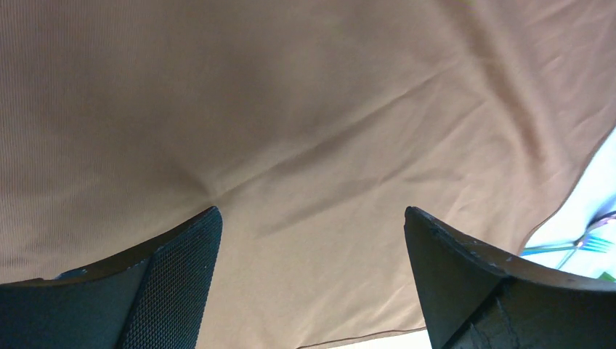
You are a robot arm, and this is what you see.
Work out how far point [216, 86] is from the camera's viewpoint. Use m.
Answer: 0.130 m
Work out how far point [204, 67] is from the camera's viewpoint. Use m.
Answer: 0.125 m
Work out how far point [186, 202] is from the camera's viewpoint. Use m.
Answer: 0.151 m
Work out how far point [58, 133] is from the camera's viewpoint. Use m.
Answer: 0.115 m
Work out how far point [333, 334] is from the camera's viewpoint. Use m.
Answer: 0.270 m
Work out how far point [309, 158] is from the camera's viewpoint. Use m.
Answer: 0.167 m
